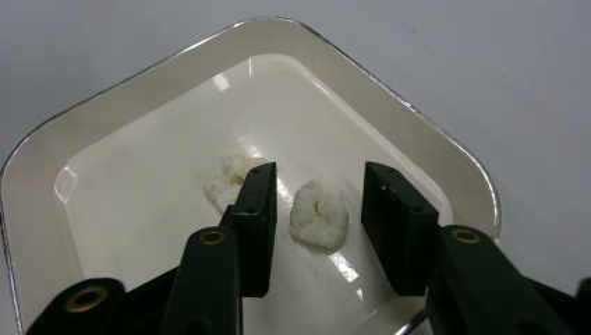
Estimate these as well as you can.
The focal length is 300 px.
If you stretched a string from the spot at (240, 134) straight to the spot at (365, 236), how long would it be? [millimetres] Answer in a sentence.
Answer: I'd say 72 mm.
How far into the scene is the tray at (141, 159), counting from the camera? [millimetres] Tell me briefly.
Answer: Estimated at 139 mm.
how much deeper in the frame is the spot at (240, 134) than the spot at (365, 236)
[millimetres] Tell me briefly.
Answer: Roughly 31 mm farther from the camera.
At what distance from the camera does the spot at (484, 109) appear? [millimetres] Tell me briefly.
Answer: Around 137 mm.
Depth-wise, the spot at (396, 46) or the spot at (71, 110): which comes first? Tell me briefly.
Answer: Looks like the spot at (71, 110).
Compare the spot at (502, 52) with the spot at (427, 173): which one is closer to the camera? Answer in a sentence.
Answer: The spot at (427, 173) is nearer the lens.
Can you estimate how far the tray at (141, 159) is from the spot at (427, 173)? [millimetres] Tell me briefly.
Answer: roughly 125 mm
